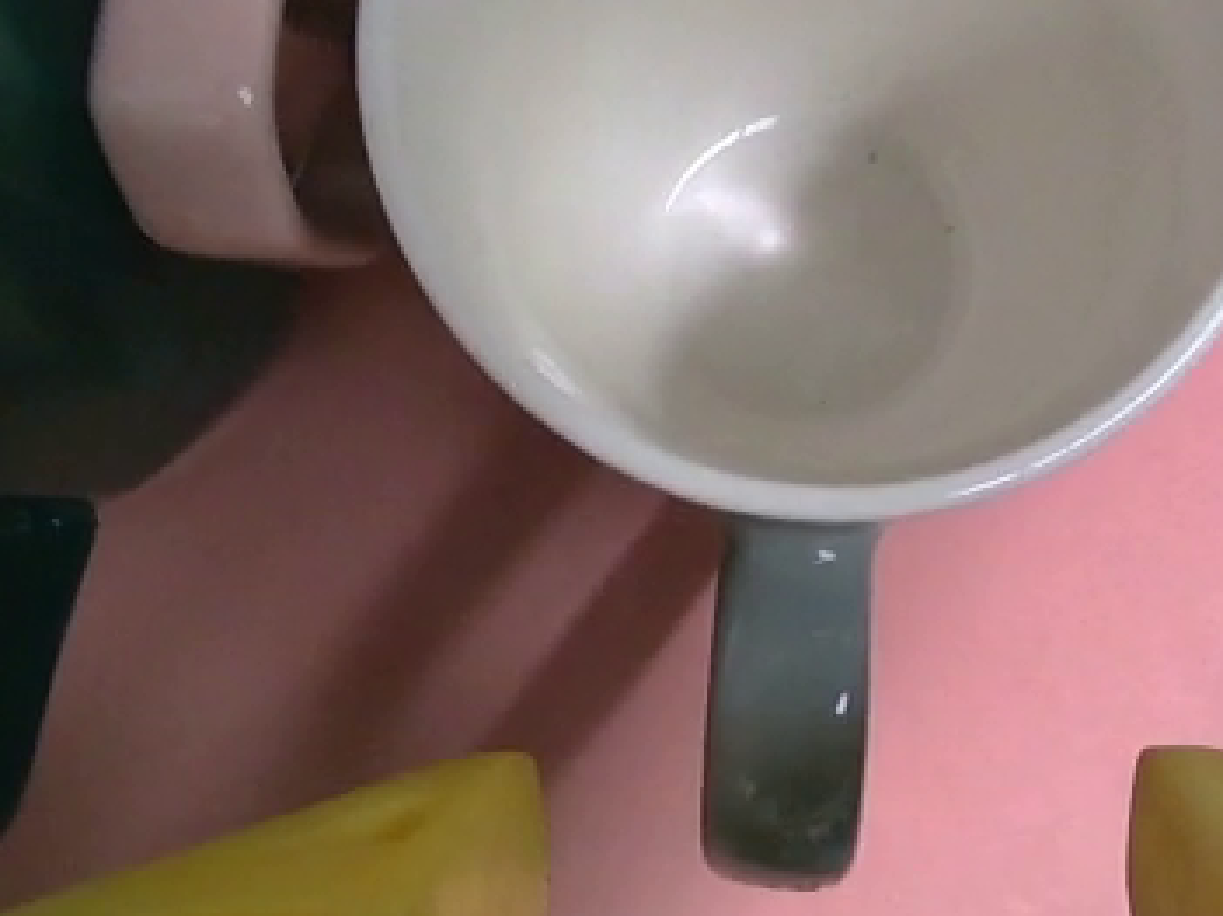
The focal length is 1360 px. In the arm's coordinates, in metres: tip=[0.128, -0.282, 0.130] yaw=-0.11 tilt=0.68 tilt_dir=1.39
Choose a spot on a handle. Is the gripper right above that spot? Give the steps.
Handle: at (789, 670)
Where the gripper would land: (819, 770)
Gap right in the picture ≈ -0.003 m
Gap up in the picture ≈ 0.009 m
Picture right, in the arm's axes = (cos(yaw), sin(yaw)) = (cos(-0.11), sin(-0.11)) = (0.994, -0.110)
Picture up, in the arm's axes = (-sin(yaw), cos(yaw)) = (0.110, 0.994)
Move = gap right × picture right + gap up × picture up = -0.003 × (0.994, -0.110) + 0.009 × (0.110, 0.994) = (-0.002, 0.009) m
New position = tip + move = (0.128, -0.282) + (-0.002, 0.009) = (0.126, -0.273) m
Distance to move = √((-0.002)² + 0.009²) = 0.009 m
Lined up (within 0.02 m)? 0.009 < 0.02, so yes
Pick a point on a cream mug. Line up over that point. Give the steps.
Cream mug: at (837, 71)
Where the gripper would land: (819, 770)
Gap right in the picture ≈ 0.004 m
Gap up in the picture ≈ 0.075 m
Picture right, in the arm's axes = (cos(yaw), sin(yaw)) = (cos(-0.11), sin(-0.11)) = (0.994, -0.110)
Picture up, in the arm's axes = (-sin(yaw), cos(yaw)) = (0.110, 0.994)
Move = gap right × picture right + gap up × picture up = 0.004 × (0.994, -0.110) + 0.075 × (0.110, 0.994) = (0.012, 0.074) m
New position = tip + move = (0.128, -0.282) + (0.012, 0.074) = (0.140, -0.208) m
Distance to move = √(0.012² + 0.074²) = 0.075 m
Lined up already (within 0.02 m)? 0.075 ≥ 0.02, so no
